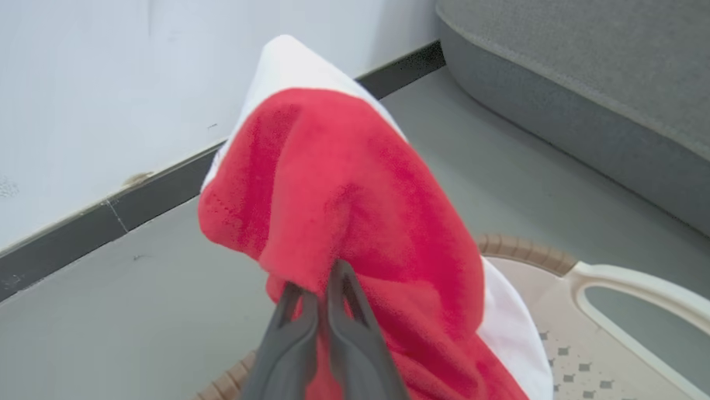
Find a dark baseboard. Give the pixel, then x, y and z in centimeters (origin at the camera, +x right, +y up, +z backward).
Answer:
[28, 267], at (-28.6, -5.9, -30.0)

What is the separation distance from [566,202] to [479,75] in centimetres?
16.5

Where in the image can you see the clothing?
[361, 205]

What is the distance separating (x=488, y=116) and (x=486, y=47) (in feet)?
0.493

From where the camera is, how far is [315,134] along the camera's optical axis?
0.300 feet

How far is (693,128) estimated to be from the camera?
283 millimetres

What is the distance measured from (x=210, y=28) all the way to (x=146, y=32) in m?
0.052

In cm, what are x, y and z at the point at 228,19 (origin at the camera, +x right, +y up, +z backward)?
(-10.5, 15.1, -31.1)

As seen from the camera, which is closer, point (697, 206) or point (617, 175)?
point (697, 206)

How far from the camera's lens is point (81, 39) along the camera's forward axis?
24.5cm

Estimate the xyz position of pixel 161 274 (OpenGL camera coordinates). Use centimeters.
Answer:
(-17.3, -6.7, -32.3)

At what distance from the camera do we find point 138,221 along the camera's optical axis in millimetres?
356

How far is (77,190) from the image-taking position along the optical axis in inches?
12.05

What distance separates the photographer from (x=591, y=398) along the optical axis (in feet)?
0.607

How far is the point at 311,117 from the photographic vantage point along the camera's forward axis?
0.300 feet

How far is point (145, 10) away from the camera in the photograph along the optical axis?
0.862 ft

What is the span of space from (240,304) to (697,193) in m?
0.385

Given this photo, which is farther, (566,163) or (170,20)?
(566,163)

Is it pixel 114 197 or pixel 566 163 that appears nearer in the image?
pixel 114 197
